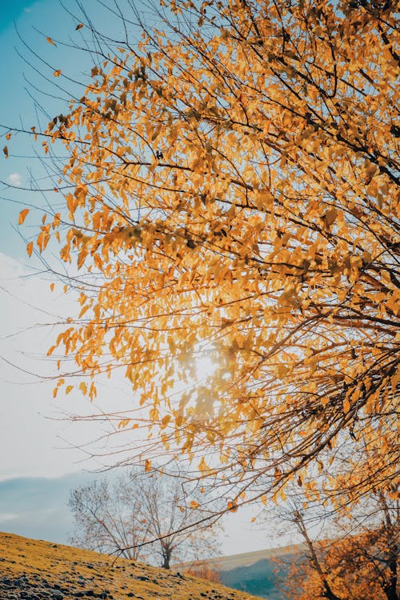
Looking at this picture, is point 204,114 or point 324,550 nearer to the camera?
point 204,114

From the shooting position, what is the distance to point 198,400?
2.77 metres

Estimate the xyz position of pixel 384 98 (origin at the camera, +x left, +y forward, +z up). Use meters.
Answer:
(-1.88, 3.80, 2.06)

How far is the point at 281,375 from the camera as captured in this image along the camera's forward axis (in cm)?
265

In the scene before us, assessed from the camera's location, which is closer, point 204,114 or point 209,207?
point 209,207

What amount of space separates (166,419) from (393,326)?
2.56 meters

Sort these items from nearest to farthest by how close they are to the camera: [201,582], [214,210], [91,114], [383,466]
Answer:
[214,210]
[91,114]
[383,466]
[201,582]

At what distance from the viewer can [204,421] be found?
130 inches

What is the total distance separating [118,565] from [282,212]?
16633 mm

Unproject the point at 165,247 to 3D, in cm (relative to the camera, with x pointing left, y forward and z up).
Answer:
(29, 305, 43)

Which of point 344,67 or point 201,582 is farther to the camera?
point 201,582

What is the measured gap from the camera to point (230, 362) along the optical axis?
9.14ft

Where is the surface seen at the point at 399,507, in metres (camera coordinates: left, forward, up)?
(-2.79, 5.21, -2.90)

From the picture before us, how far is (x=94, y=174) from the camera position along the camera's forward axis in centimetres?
354

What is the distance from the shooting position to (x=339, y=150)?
2.76 meters

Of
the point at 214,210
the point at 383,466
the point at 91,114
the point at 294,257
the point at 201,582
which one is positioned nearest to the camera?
the point at 294,257

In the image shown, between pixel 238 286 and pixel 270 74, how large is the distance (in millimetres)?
2262

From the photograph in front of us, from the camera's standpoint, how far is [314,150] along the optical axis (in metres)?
3.32

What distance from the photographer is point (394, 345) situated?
4.25 meters

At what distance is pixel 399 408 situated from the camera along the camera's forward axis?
16.3 ft

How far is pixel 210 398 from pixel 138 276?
1.74 meters

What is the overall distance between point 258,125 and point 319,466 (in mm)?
3908

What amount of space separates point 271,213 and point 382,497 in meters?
10.2
